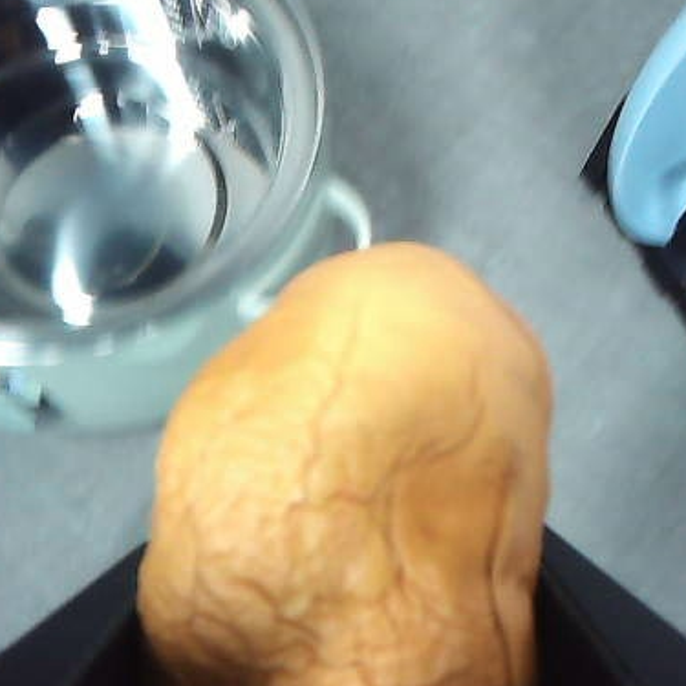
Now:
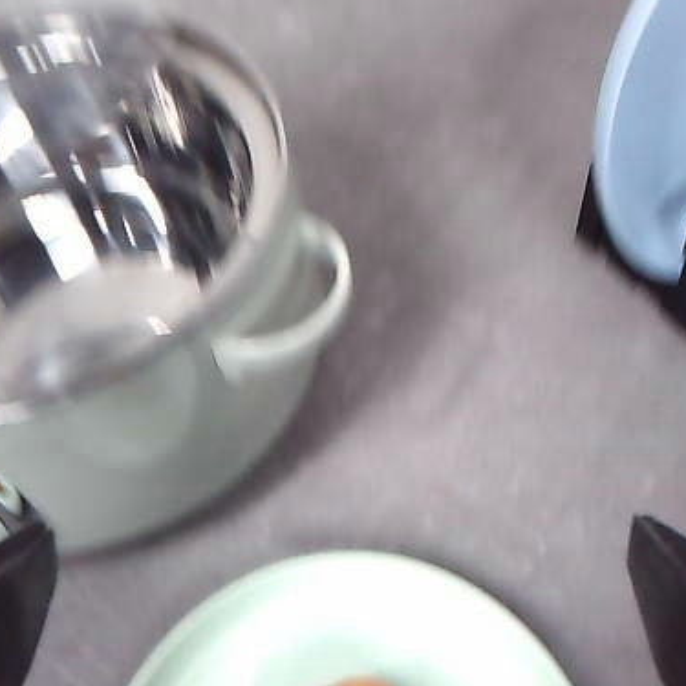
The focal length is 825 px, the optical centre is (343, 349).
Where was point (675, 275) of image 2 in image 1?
[663, 240]
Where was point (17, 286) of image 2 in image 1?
[29, 154]
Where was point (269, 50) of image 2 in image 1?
out of view
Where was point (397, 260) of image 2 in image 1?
[406, 172]
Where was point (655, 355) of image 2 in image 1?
[628, 306]
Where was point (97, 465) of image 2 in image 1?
[124, 384]
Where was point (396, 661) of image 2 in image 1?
hidden
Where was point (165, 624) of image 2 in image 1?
hidden
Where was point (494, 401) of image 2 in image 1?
hidden
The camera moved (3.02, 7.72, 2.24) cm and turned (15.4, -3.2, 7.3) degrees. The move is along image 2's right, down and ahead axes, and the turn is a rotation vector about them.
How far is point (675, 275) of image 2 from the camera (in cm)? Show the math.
Same point in image 1: (663, 240)
Lens distortion: small
Corrected for the turn = (663, 240) rotated by (-15.4, 3.2, -7.3) degrees = (713, 419)
Shift in y = 419 - 275 = 144 px
Pixels from centre = 419 - 349 = 70 px
Depth = (focal length * move down - pixels from centre * move ahead) / shift = (825 * 7.72 - 70 * 2.24) / 144 = (6369 - 156.8) / 144 = 6212.2 / 144 = 43.1 cm
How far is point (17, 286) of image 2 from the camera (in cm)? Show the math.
Same point in image 1: (29, 154)
Lens distortion: small
Corrected for the turn = (29, 154) rotated by (-15.4, 3.2, -7.3) degrees = (79, 417)
Shift in y = 417 - 286 = 131 px
Pixels from centre = 417 - 349 = 68 px
Depth = (focal length * move down - pixels from centre * move ahead) / shift = (825 * 7.72 - 68 * 2.24) / 131 = (6369 - 152.32) / 131 = 6216.68 / 131 = 47.5 cm
